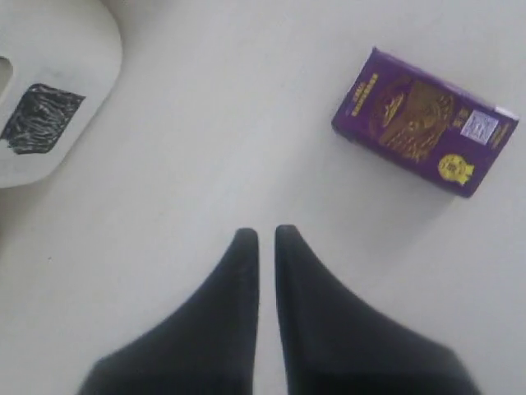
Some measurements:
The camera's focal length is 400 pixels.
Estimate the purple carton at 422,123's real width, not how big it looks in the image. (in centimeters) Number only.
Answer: 4.8
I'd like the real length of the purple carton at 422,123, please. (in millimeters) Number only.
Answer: 82
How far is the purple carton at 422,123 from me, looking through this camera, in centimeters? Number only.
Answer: 21.7
